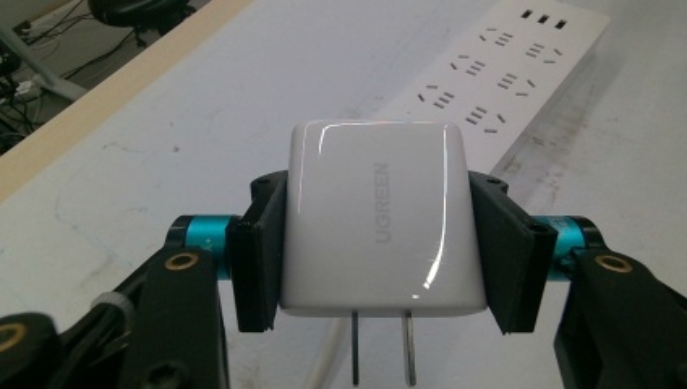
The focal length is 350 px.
Putting the glossy white plastic plug-in charger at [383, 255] and the power strip in a lunchbox without changing their sideways order in the image, on which side does the power strip end up: left or right?
(A) right
(B) left
Answer:
(A)
If a depth cutoff kept only the closer of the glossy white plastic plug-in charger and the power strip, would the glossy white plastic plug-in charger be cut out?
(A) no
(B) yes
Answer:
(A)
Switching this landscape shot to portrait by rotating it 90 degrees to the right, is the power strip below or above the glossy white plastic plug-in charger?
(A) above
(B) below
Answer:
(B)
If an ultrasonic sensor beside the lens pinged both, which echo would return last: the power strip or the glossy white plastic plug-in charger?
(A) the power strip
(B) the glossy white plastic plug-in charger
Answer:
(A)
Trimming the picture strip by strip from its bottom, does the glossy white plastic plug-in charger survive longer than the power strip?
(A) no
(B) yes
Answer:
(A)
